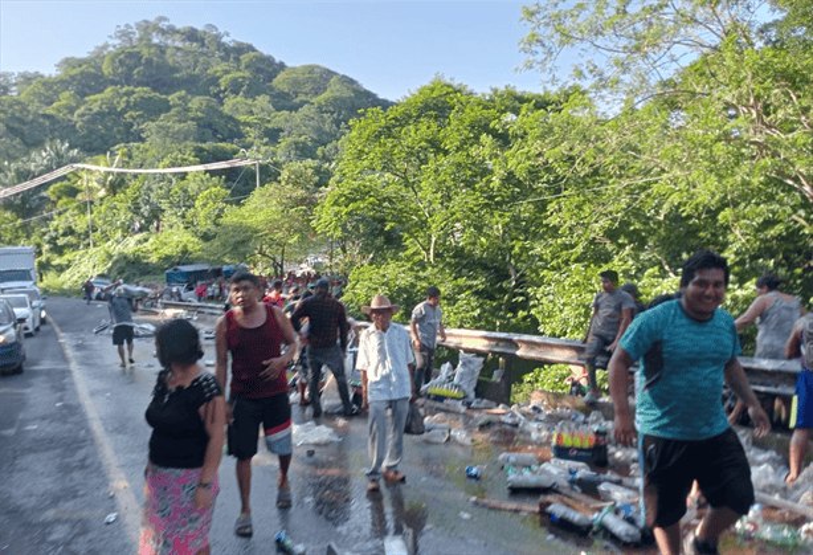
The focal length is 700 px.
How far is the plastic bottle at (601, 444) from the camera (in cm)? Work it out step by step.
Edges: (601, 426), (601, 467)
Actual size ≈ 37.4 cm
Size in pixels = 467 - 426 = 41 px
Depth = focal length * actual size / size in pixels = 700 * 37.4 / 41 = 638.5 cm
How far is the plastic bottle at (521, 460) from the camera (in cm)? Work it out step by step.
Edges: (497, 458), (538, 460)
Actual size ≈ 38.6 cm
Size in pixels = sqrt((538 - 497)^2 + (460 - 458)^2) = 41 px
Depth = focal length * actual size / size in pixels = 700 * 38.6 / 41 = 659.0 cm
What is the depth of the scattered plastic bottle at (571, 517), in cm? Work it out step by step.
Edges: (545, 508), (592, 529)
Actual size ≈ 36.1 cm
Size in pixels = sqrt((592 - 545)^2 + (529 - 508)^2) = 51 px
Depth = focal length * actual size / size in pixels = 700 * 36.1 / 51 = 495.5 cm
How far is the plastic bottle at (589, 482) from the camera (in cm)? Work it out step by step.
Edges: (571, 480), (603, 480)
Actual size ≈ 26.4 cm
Size in pixels = 603 - 571 = 32 px
Depth = focal length * actual size / size in pixels = 700 * 26.4 / 32 = 577.5 cm
